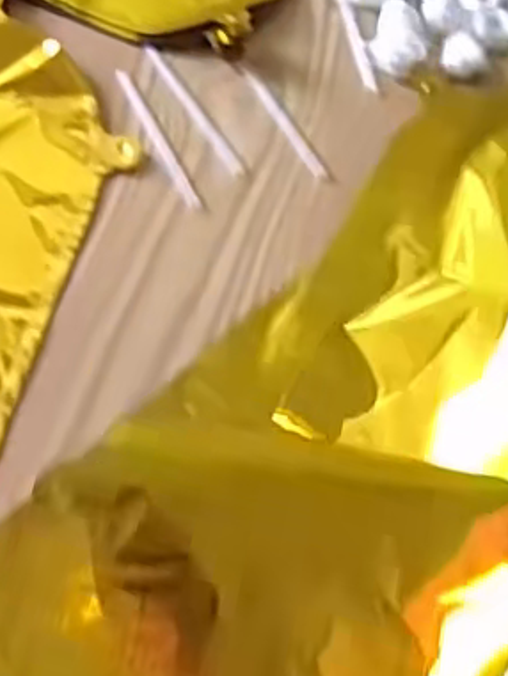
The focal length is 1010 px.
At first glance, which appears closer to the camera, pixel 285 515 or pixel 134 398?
pixel 285 515

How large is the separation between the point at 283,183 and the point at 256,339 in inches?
3.03

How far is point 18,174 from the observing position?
425 mm

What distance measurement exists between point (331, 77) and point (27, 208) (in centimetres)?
15.8

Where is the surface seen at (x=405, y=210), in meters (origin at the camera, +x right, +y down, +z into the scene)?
(0.061, -0.052, 0.416)

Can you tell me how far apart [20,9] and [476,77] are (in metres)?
0.217

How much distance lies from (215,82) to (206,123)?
0.081ft

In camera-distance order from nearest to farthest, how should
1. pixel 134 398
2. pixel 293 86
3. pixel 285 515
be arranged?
pixel 285 515 < pixel 134 398 < pixel 293 86

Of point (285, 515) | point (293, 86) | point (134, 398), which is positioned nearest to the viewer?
point (285, 515)

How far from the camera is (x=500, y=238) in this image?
0.399 m

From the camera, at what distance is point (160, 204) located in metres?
0.430

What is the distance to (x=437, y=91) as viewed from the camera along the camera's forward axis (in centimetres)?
45.9

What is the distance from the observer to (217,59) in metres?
0.469

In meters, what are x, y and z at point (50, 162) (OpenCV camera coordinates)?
(-0.088, -0.076, 0.430)

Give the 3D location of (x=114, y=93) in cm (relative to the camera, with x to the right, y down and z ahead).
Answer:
(-6.3, -11.2, 45.1)

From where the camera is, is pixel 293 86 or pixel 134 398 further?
pixel 293 86

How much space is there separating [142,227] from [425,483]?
0.517 feet

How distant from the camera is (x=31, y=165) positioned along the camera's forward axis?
42.7 centimetres

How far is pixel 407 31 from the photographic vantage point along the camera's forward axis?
0.473 meters

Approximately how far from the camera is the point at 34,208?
16.48 inches

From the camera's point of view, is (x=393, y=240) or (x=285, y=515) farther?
(x=393, y=240)

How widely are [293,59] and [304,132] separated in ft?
0.148

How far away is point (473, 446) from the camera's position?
0.362 metres
